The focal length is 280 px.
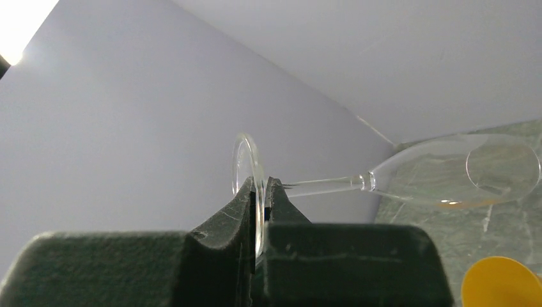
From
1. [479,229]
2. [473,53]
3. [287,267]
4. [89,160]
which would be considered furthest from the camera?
[89,160]

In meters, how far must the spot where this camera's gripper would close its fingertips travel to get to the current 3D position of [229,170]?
0.501

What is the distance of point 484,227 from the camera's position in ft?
1.622

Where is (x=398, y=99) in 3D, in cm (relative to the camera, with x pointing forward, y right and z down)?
(64.2, 28.5, -12.2)

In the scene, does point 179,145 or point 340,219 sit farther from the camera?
point 340,219

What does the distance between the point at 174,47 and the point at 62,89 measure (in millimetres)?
237

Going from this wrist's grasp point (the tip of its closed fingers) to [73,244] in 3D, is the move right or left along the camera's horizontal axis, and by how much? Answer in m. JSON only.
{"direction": "left", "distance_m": 0.019}

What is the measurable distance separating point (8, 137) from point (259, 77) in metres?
0.512

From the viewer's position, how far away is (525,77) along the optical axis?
0.448 m

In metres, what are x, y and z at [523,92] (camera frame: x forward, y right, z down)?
(0.473, 0.426, -0.103)

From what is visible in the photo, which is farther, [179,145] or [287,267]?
[179,145]

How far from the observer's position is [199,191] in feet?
2.001

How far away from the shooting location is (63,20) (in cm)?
55.0

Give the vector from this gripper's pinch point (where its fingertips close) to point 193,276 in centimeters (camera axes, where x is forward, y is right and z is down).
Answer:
(-11.2, -0.5, -0.2)

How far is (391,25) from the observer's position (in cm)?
47.3

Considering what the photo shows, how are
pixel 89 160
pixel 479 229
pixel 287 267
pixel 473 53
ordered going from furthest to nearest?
pixel 89 160 → pixel 479 229 → pixel 473 53 → pixel 287 267

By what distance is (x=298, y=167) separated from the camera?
70.6cm

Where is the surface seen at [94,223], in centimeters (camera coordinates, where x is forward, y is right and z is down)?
(53.1, -35.0, 13.8)

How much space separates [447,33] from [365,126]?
1.252ft

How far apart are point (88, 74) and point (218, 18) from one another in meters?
0.299

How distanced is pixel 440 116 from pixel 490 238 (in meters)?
0.277

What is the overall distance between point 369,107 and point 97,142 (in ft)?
2.072

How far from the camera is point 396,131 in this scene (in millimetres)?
767

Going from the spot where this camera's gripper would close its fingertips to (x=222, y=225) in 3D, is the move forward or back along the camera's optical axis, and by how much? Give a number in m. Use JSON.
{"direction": "back", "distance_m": 0.065}

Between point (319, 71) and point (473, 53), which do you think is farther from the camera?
point (319, 71)

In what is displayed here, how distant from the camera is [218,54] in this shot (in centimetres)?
66.3

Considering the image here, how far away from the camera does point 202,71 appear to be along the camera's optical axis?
0.645 m
